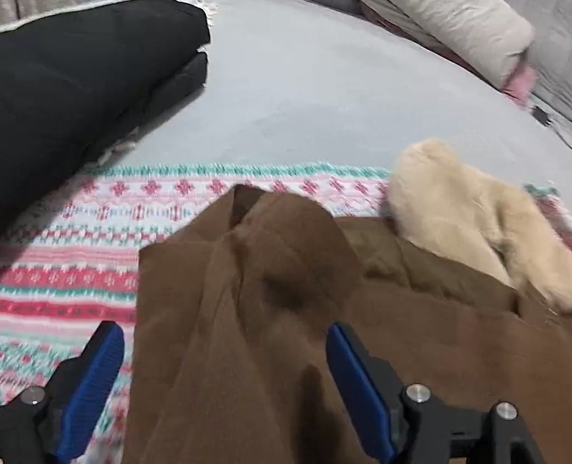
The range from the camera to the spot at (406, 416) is 7 cm.
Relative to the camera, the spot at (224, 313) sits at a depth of 12 cm.
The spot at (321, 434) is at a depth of 10 cm.
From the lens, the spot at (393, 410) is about 7 cm away.
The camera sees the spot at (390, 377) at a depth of 9 cm.
